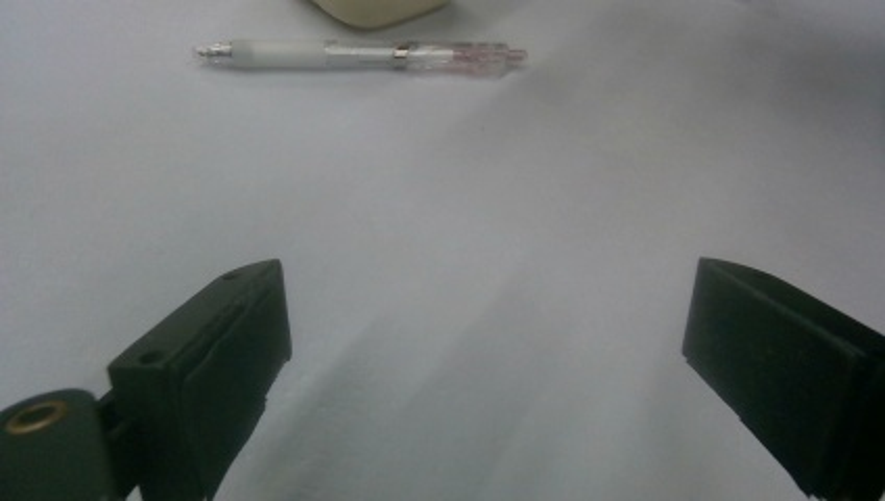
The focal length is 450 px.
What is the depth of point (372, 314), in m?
0.140
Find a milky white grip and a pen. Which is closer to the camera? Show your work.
Milky white grip: pixel (255, 53), depth ≈ 19.3 cm
Pen: pixel (468, 57), depth ≈ 21.6 cm
Compare the depths: 19.3 < 21.6
Closer to the camera: milky white grip
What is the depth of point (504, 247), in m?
0.162
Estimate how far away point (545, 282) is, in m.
0.155
